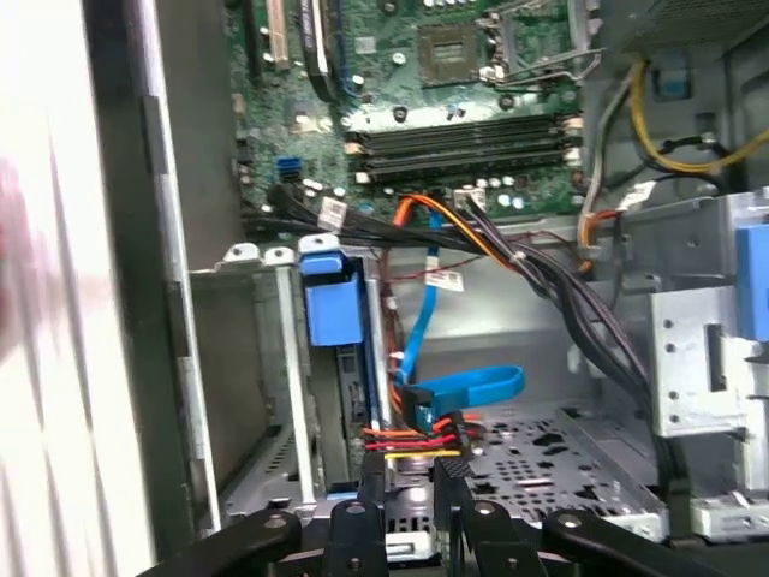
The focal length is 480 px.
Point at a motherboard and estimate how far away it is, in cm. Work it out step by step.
Position in the image: (369, 102)
Edges: (234, 109), (579, 109)
Apparent span = 579 - 234 = 345 px
Actual span ≈ 24.5 cm
Distance = focal length * actual span / apparent span = 480 * 24.5 / 345 = 34.1 cm
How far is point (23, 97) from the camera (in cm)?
37.2
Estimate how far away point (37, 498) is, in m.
0.390
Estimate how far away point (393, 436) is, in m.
0.212
